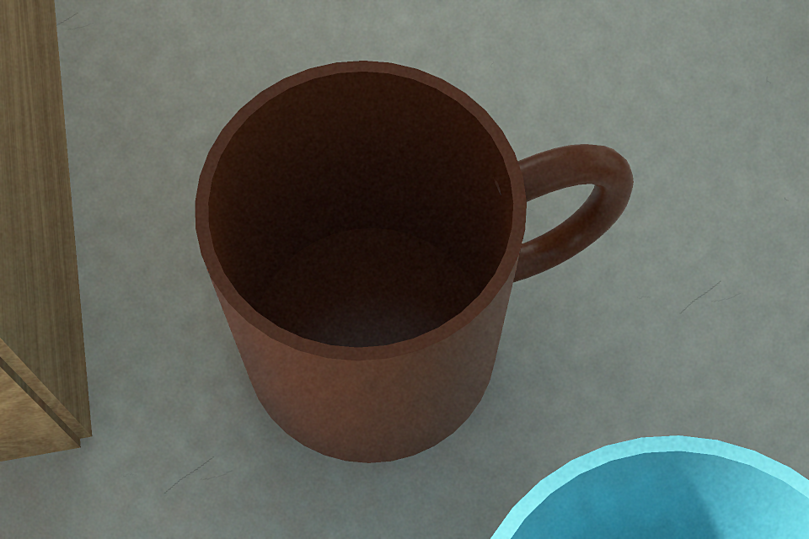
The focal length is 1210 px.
range to the mug at pixel (380, 249) ... 36.7 centimeters
pixel (404, 240) z-depth ... 36.8 centimeters
pixel (720, 319) range from camera ... 36.3 centimeters
distance from camera to pixel (354, 440) ... 32.3 centimeters
nearest pick (pixel (133, 156), pixel (505, 272)) ... pixel (505, 272)
distant one of pixel (379, 130), pixel (758, 497) ... pixel (379, 130)
dist the mug at pixel (380, 249) to pixel (354, 440) ... 6.8 centimeters
